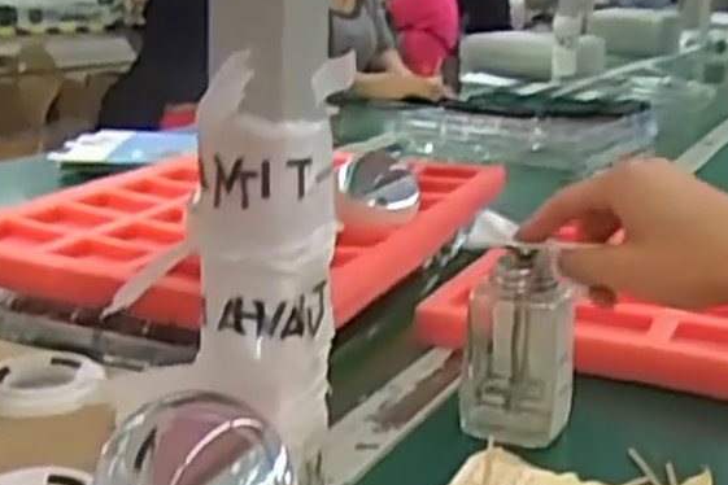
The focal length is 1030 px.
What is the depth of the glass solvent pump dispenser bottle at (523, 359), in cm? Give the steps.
Opposite edges: (523, 249), (513, 447)
Physical size ≈ 11.6 cm
Size in pixels = sqrt((523 - 513)^2 + (447 - 249)^2) = 198 px
Distance from the camera = focal length * physical size / size in pixels = 1030 * 11.6 / 198 = 60.3 cm
